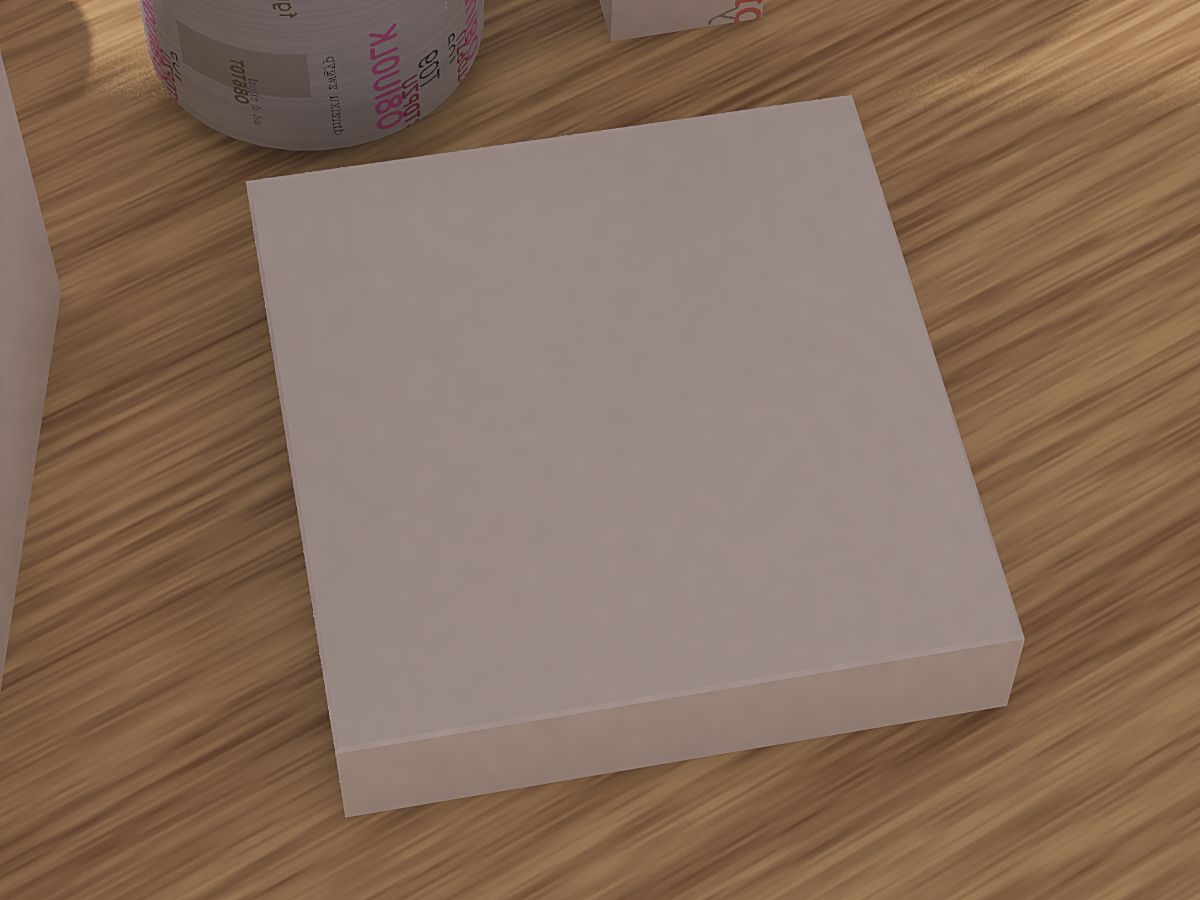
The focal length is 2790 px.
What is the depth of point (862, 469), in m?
0.55
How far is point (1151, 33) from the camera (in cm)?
65.0
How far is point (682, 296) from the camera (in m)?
0.57
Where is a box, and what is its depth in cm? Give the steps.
Location: (620, 455)
Opposite edges: (295, 499), (947, 397)
Size in the image = sqrt((947 - 295)**2 + (499 - 397)**2) = 660 px
True size ~ 13.1 cm
Distance = focal length * true size / size in the image = 2790 * 13.1 / 660 = 55.4 cm
